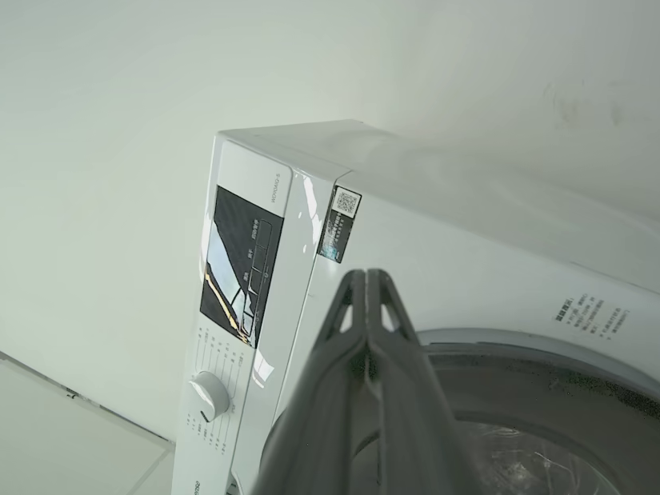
Locate a door and estimate the distance from the camera (millimeters).
Answer: (572, 390), 283 mm
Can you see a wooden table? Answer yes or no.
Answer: No.
Distance of point (6, 338) from the lens? Report lengths in millimeters. No need to be exact.
Answer: 1803
Relative to the camera, is point (630, 136) nearer than point (303, 87)? Answer yes or no.
Answer: Yes.
